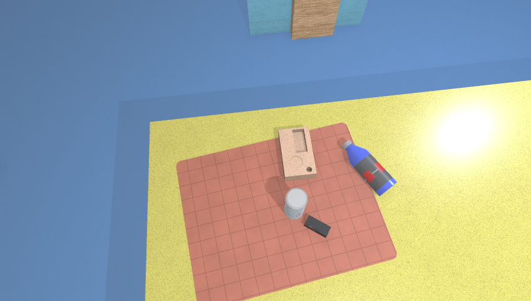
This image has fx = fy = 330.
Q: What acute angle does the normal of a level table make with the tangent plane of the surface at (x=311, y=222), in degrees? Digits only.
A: 90
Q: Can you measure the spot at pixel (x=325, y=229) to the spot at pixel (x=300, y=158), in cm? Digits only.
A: 20
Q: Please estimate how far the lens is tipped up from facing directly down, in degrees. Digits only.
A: 23
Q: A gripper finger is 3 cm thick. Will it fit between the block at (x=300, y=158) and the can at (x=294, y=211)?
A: yes
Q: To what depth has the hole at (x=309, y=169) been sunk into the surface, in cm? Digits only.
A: 3
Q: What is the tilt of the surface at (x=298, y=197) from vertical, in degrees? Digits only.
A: 90
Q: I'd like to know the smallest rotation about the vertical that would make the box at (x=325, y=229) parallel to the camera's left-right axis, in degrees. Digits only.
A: 30
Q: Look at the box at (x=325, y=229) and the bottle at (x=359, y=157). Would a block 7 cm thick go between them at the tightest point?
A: yes
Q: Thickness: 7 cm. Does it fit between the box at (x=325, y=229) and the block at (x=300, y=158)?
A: yes
